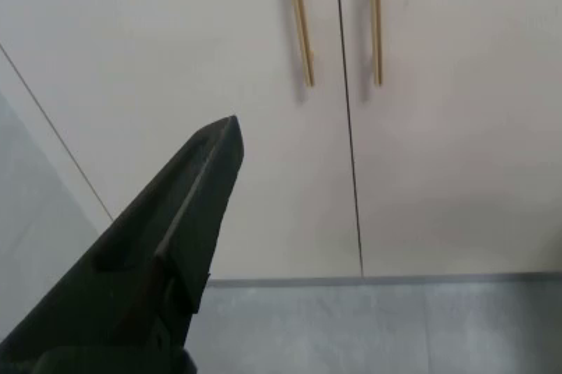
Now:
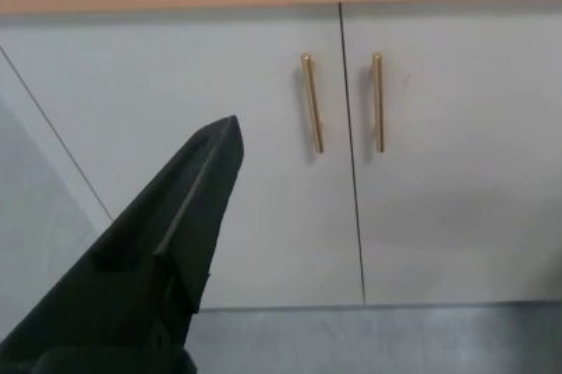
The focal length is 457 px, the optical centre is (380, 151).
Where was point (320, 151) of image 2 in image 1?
[310, 84]
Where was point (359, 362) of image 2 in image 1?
[356, 339]
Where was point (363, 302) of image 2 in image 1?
[361, 273]
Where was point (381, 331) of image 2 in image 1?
[381, 308]
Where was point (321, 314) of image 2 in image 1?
[316, 290]
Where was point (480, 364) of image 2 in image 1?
[487, 343]
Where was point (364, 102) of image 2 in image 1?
[360, 25]
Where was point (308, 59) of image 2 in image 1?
out of view
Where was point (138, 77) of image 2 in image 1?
out of view
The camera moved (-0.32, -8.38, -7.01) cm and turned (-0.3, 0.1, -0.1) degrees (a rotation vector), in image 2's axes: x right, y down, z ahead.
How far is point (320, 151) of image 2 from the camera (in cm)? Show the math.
Same point in image 1: (310, 84)
Lens distortion: small
Without the rotation = (310, 84) rotated by (0.3, -0.1, 0.1) degrees = (309, 81)
Shift in y = 81 − 151 = -70 px
Pixels from centre = 81 − 151 = -70 px
Depth = (focal length × move down − pixels from centre × move ahead) ÷ shift = (457 × (-8.38) − (-70) × (-7.01)) ÷ (-70) = (-3829.66 − 490.7) ÷ (-70) = -4320.36 ÷ (-70) = 61.7 cm
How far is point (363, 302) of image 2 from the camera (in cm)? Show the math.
Same point in image 1: (361, 273)
Lens distortion: small
Without the rotation = (361, 273) rotated by (0.3, -0.1, 0.1) degrees = (360, 270)
Shift in y = 270 − 302 = -32 px
Pixels from centre = 270 − 151 = 119 px
Depth = (focal length × move down − pixels from centre × move ahead) ÷ shift = (457 × (-8.38) − 119 × (-7.01)) ÷ (-32) = (-3829.66 − (-834.19)) ÷ (-32) = -2995.47 ÷ (-32) = 93.6 cm
